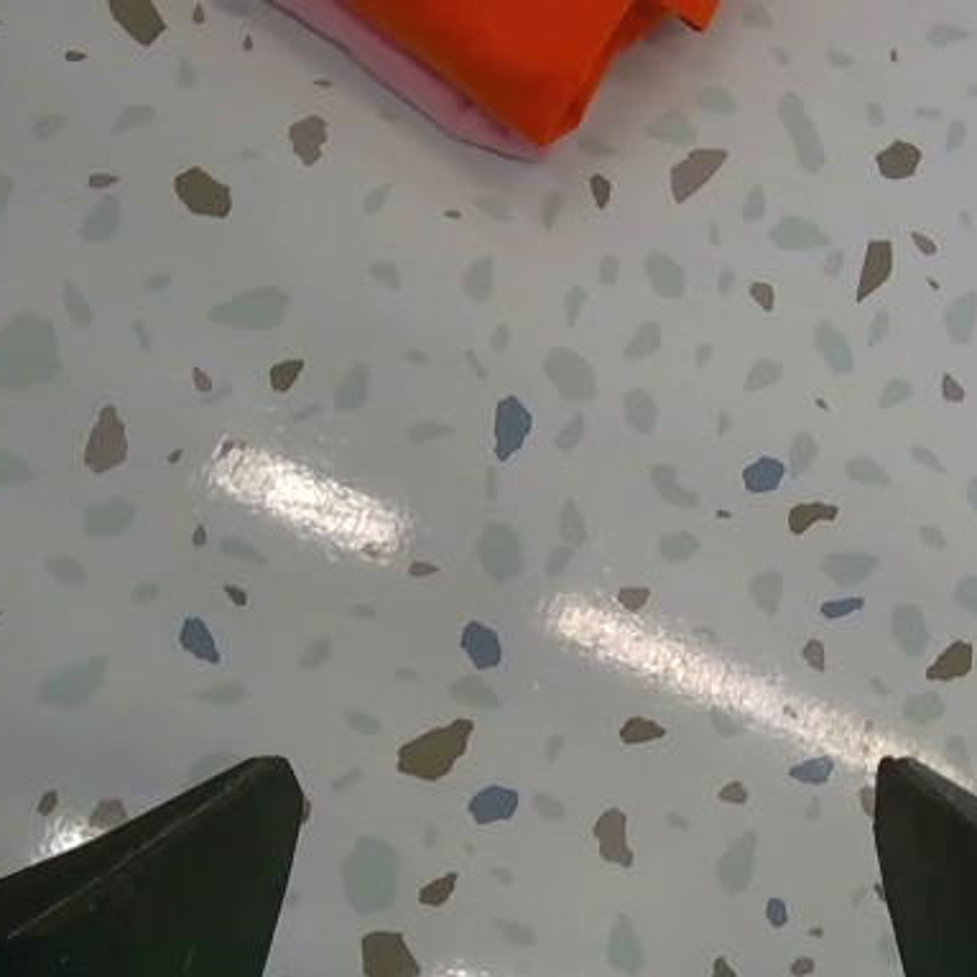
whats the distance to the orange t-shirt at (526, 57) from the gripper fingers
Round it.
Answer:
Roughly 24 centimeters.
